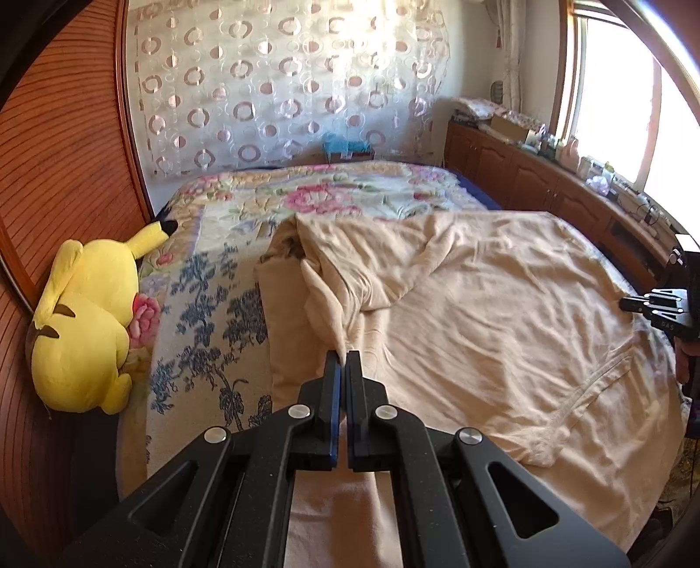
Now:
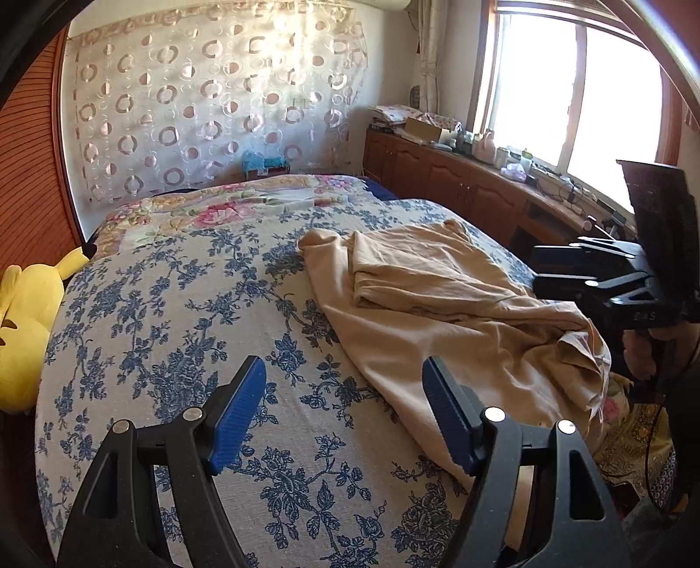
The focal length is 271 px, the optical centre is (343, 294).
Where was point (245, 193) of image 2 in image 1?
[337, 177]
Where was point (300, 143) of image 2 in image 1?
[383, 129]
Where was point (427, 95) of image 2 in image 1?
[511, 92]
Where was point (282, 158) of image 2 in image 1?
[365, 143]
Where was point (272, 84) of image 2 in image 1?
[355, 66]
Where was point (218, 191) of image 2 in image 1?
[307, 171]
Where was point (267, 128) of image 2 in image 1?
[349, 111]
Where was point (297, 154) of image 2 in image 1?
[380, 140]
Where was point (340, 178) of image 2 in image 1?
[431, 170]
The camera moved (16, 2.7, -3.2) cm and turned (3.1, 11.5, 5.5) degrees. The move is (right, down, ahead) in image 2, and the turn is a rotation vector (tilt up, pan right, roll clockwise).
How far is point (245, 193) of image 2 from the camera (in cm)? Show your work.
In image 1: (337, 177)
Lens distortion: too large to triangulate
Depth by eye ≈ 112.2 cm
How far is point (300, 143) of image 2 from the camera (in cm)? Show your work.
In image 1: (383, 129)
Lens distortion: too large to triangulate
Depth by eye ≈ 180.4 cm
